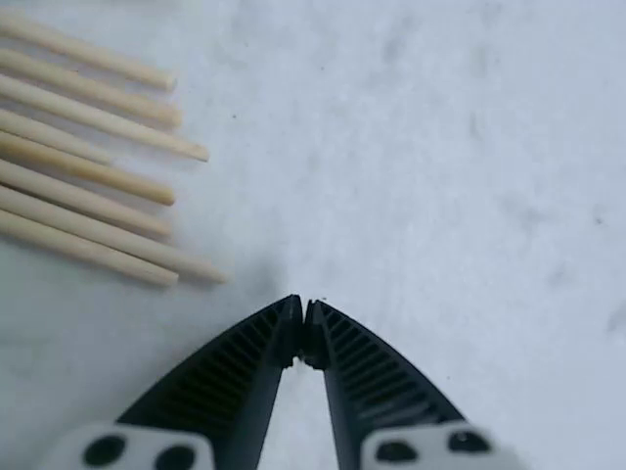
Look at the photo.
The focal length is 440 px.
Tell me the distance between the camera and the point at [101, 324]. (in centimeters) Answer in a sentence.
In this image, the depth of the point at [101, 324] is roughly 12.8cm.
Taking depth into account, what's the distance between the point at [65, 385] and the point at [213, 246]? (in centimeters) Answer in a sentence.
The point at [65, 385] and the point at [213, 246] sit about 5.6cm from each other.
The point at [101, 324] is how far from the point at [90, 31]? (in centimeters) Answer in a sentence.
The distance of the point at [90, 31] from the point at [101, 324] is about 8.4cm.
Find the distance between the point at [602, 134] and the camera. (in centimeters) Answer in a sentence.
The point at [602, 134] is at a depth of 18.7cm.
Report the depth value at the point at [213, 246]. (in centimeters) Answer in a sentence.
Looking through the camera, the point at [213, 246] is about 13.7cm away.
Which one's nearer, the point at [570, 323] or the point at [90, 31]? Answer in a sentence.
Measured from the camera, the closer of the point at [570, 323] and the point at [90, 31] is the point at [90, 31].
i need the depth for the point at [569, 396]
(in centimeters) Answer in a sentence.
The distance between the lens and the point at [569, 396] is 17.7cm.
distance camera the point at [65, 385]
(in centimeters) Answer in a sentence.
The depth of the point at [65, 385] is 12.5cm.
